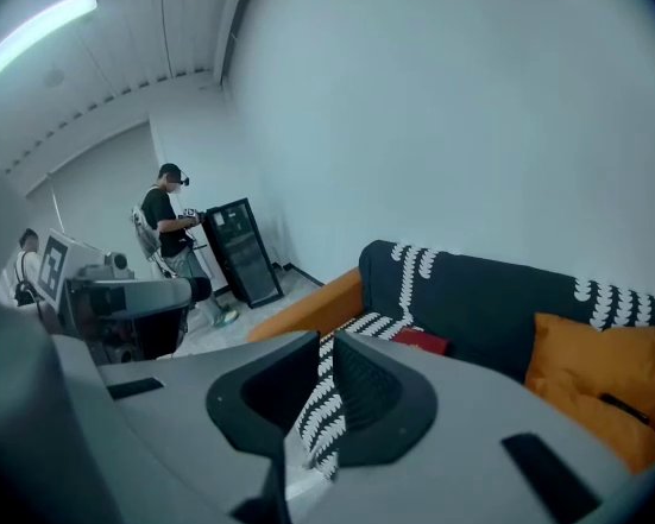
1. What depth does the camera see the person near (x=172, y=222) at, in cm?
115.7 cm or so.
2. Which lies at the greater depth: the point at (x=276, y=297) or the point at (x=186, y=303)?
the point at (x=276, y=297)
